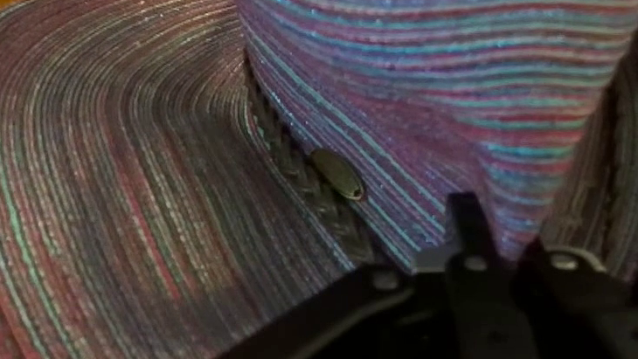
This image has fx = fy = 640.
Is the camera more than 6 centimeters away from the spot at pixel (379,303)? yes
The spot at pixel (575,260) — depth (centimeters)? around 12.6 centimeters
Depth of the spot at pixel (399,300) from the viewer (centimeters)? around 11.6 centimeters
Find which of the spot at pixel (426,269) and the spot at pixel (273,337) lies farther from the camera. the spot at pixel (426,269)
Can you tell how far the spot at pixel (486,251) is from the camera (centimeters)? around 13.3 centimeters
